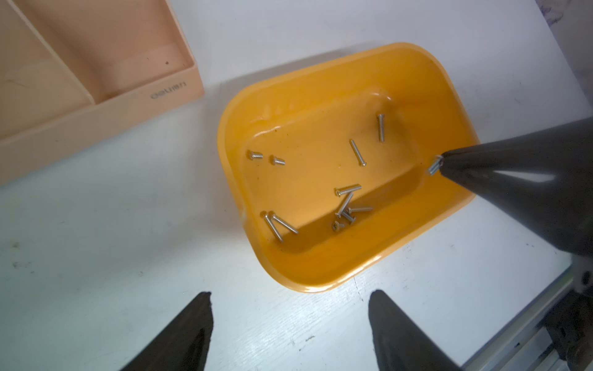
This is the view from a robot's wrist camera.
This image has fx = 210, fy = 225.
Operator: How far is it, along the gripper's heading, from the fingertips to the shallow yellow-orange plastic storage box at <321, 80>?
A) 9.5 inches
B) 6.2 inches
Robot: B) 6.2 inches
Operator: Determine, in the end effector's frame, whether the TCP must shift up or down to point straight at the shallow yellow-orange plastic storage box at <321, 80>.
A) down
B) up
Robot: B) up
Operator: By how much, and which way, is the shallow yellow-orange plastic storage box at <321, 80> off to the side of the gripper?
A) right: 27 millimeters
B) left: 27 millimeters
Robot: A) right: 27 millimeters
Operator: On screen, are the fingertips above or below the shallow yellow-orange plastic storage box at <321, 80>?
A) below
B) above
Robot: A) below
